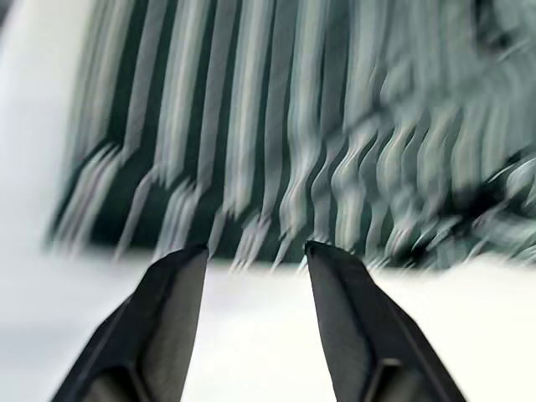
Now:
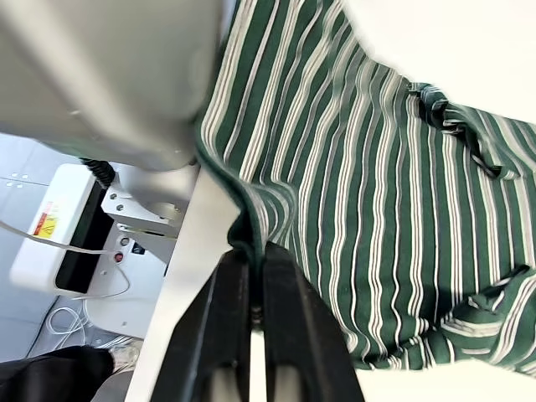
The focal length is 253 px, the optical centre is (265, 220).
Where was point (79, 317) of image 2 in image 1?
out of view
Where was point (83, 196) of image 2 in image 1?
out of view
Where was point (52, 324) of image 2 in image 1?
out of view
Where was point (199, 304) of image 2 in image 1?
on the gripper
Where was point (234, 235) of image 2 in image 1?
on the gripper
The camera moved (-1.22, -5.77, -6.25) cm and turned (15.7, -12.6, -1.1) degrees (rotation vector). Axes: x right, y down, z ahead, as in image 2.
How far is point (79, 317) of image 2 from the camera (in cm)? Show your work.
Same point in image 1: out of view, so can't triangulate
Depth by eye ~ 89.5 cm
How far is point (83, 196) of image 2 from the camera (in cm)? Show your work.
Same point in image 1: out of view, so can't triangulate
Depth by eye ~ 63.7 cm
